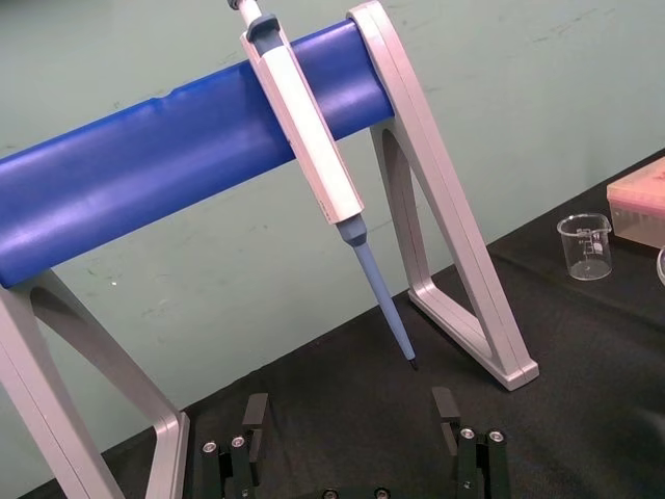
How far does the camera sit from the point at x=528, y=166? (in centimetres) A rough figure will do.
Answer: about 78 cm
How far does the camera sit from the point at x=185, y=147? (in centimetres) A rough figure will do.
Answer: about 23 cm
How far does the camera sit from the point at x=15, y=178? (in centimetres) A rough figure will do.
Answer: about 22 cm
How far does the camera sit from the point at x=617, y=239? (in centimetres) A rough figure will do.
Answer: about 36 cm
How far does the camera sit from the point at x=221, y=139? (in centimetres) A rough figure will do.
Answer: about 23 cm
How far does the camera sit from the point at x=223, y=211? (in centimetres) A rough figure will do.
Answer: about 63 cm
